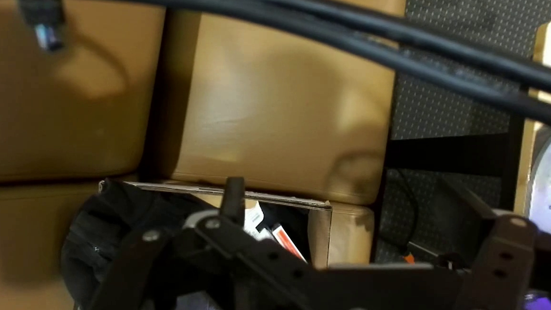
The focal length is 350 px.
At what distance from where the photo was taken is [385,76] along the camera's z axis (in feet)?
2.677

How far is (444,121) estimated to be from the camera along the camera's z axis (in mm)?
1337

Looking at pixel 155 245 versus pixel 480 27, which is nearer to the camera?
pixel 155 245

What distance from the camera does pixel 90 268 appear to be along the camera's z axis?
1.459 feet

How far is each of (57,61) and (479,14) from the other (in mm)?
1368

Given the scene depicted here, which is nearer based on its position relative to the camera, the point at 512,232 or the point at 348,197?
the point at 512,232

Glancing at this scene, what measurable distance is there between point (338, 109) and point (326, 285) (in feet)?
2.334

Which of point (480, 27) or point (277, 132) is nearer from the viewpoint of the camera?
point (277, 132)

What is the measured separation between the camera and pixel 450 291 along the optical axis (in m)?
0.088

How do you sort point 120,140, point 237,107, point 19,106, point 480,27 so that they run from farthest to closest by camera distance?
point 480,27, point 237,107, point 120,140, point 19,106

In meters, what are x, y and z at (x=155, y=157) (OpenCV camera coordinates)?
(-0.256, 0.006, 0.744)

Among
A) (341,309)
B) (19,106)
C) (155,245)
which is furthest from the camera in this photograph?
(19,106)

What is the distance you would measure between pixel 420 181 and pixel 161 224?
1162 millimetres

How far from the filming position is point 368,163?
2.624 ft

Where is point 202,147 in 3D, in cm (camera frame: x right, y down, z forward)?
(-15.1, -1.6, 72.1)

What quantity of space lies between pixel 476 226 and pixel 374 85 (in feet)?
2.323

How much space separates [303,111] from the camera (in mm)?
751

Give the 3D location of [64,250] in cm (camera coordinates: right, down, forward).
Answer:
(-26.3, 11.9, 43.6)

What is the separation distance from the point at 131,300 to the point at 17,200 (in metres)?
0.386

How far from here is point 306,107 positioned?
2.472 feet

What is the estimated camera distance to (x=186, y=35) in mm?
765

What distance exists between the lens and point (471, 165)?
2.184 ft

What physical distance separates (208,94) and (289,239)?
1.144ft
